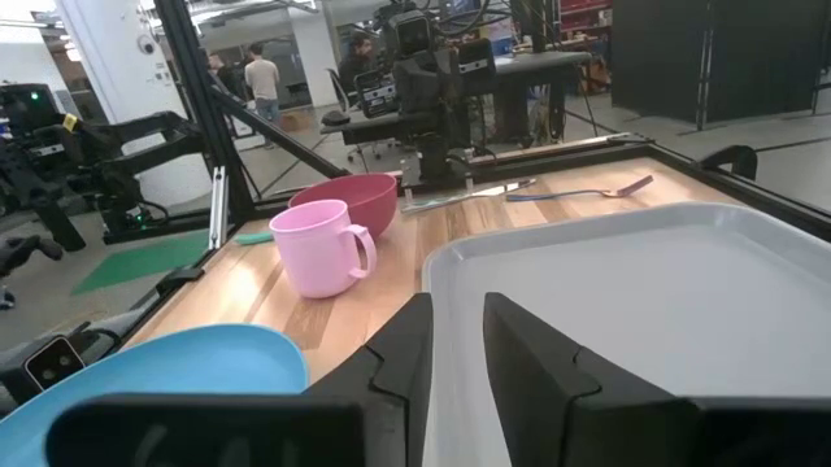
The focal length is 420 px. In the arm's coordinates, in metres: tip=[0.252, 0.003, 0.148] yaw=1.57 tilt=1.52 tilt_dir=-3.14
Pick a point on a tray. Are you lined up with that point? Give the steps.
Tray: at (651, 286)
Where the gripper would land if lowered straight down: below the image
Gap right in the image ≈ 0.183 m
Gap up in the image ≈ 0.240 m
Image right, in the arm's axes = (cos(yaw), sin(yaw)) = (cos(1.57), sin(1.57)) = (0.001, 1.000)
Image up, in the arm's axes = (-sin(yaw), cos(yaw)) = (-1.000, 0.001)
Move = gap right · image right + gap up · image up = 0.183 · (0.001, 1.000) + 0.240 · (-1.000, 0.001) = (-0.240, 0.183) m
Target = tip + move = (0.252, 0.003) + (-0.240, 0.183) = (0.012, 0.186) m
Distance to move = √((-0.240)² + 0.183²) = 0.302 m
Lined up (within 0.02 m)? 0.302 ≥ 0.02, so no
